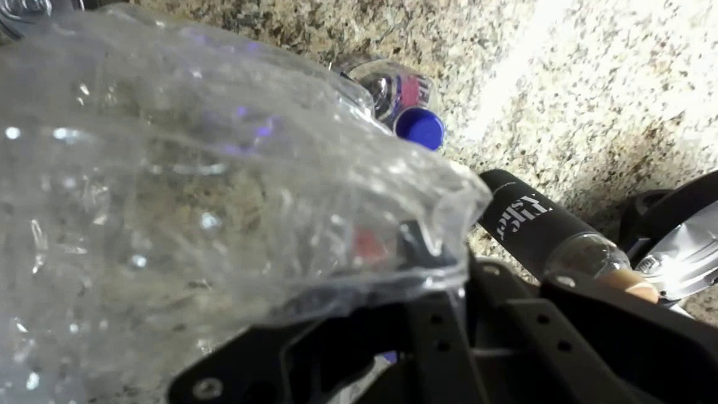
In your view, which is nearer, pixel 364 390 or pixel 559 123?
pixel 364 390

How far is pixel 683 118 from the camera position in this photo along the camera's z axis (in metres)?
0.585

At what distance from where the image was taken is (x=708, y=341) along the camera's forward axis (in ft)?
0.318

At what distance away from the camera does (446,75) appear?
1.568 feet

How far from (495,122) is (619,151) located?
0.622ft

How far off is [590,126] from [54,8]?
54.3 centimetres

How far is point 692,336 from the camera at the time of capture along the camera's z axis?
99 millimetres

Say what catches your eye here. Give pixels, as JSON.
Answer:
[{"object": "bag", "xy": [171, 172]}]

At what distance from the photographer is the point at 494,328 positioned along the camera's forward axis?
0.111 meters

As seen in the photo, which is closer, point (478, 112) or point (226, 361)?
point (226, 361)

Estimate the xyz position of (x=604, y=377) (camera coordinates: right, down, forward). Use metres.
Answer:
(0.042, 0.030, 0.078)

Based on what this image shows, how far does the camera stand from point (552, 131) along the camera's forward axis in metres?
0.541

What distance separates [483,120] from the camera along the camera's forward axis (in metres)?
0.511

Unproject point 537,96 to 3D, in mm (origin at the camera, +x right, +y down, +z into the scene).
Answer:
(202, -119, 516)

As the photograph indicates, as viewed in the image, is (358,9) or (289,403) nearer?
(289,403)

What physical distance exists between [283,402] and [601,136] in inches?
23.03

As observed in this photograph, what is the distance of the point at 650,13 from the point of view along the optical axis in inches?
20.07

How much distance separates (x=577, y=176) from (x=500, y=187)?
0.144 meters
